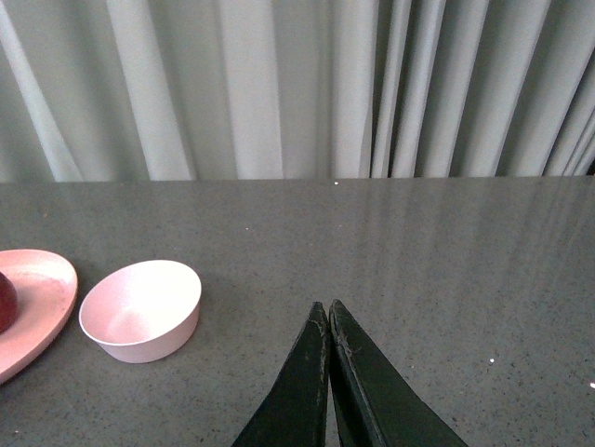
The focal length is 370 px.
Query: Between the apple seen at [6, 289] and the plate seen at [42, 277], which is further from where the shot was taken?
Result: the plate
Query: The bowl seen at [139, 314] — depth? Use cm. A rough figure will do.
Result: 42 cm
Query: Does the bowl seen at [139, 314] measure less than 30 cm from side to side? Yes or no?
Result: yes
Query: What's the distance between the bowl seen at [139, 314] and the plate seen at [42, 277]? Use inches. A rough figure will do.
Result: 6 in
